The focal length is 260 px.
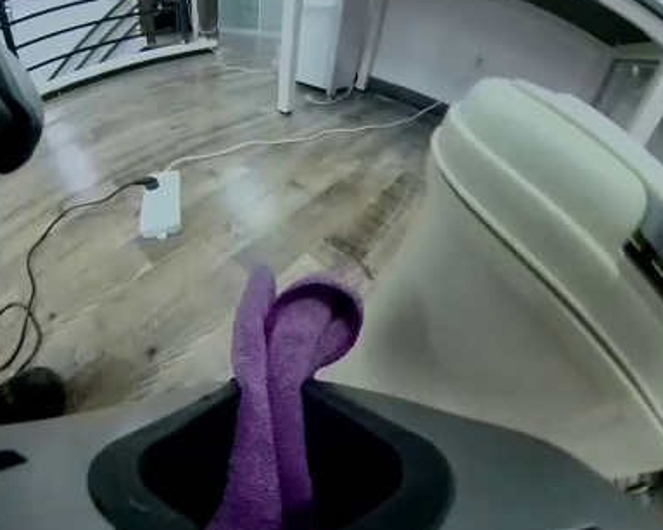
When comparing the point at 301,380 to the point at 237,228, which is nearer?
the point at 301,380

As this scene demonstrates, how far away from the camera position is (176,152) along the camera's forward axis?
692mm

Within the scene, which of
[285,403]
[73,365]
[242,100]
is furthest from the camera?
[242,100]

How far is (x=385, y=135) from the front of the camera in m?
1.021

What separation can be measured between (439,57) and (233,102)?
3.532 ft

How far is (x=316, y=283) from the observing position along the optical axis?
116 millimetres

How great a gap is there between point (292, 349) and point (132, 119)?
48.92 inches

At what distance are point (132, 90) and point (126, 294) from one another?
4.716ft

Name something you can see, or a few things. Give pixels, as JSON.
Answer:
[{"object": "purple cloth", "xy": [277, 475]}]

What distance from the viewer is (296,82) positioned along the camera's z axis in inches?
51.56

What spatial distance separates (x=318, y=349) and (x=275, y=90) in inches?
57.29

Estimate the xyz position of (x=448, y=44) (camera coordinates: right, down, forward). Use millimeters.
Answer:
(645, -1086, 1073)

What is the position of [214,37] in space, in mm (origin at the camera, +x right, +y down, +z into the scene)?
(-974, -2141, 1785)

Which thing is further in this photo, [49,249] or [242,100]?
[242,100]

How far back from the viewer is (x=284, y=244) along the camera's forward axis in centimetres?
54.5

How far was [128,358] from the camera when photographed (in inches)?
13.01

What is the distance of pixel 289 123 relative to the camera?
0.942 metres

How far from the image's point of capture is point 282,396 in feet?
0.319
